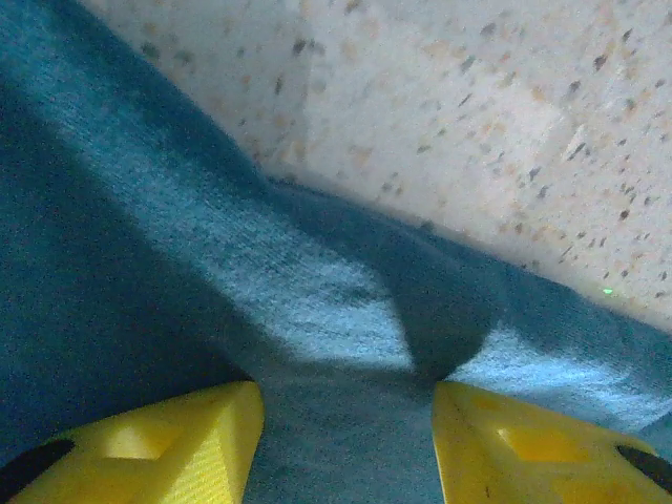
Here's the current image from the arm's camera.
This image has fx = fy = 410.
Estimate the left/right move needed to align the gripper with the fabric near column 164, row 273. I need it in cm.
Answer:
left by 3.1 centimetres
If I want the jaws centered on the fabric vertically in the wrist view, how far up or down do I go (cm)?
Answer:
up by 3.7 centimetres
